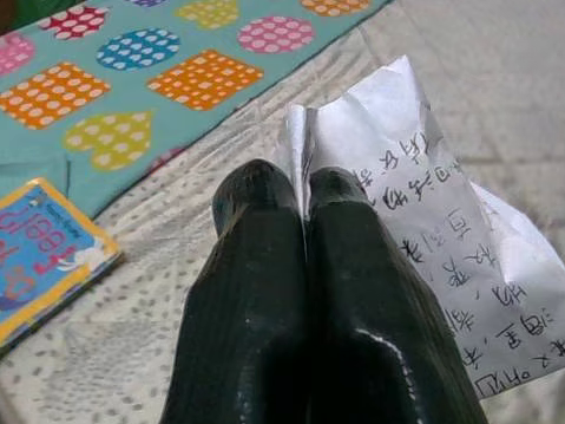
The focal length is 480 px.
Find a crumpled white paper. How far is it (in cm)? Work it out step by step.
Location: (432, 228)
Endpoints: (329, 104), (544, 375)
Size in pixels = √((544 − 329)² + (375 − 104)²) = 346 px
Real size ≈ 7.6 cm
Distance from the camera = focal length × real size ÷ size in pixels = 480 × 7.6 ÷ 346 = 10.5 cm
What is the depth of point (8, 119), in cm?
66.6
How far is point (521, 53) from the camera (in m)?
0.71
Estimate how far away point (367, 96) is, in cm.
12.3
